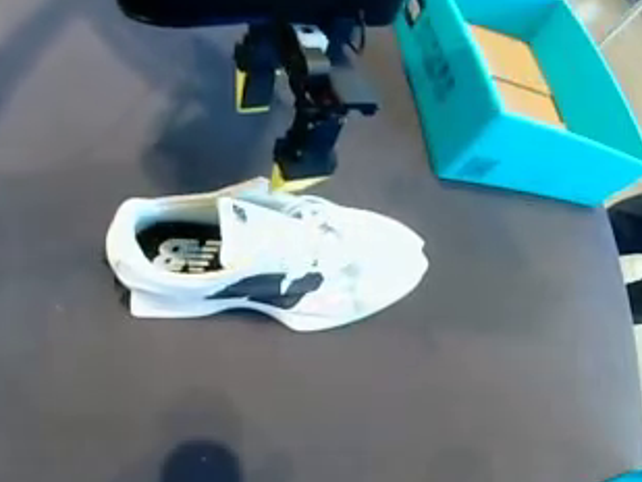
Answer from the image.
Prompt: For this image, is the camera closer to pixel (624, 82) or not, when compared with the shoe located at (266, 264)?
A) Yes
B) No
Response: B) No

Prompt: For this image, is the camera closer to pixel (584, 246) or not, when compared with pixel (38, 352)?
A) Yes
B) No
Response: B) No

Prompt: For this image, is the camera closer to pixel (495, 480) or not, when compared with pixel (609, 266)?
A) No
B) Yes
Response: B) Yes

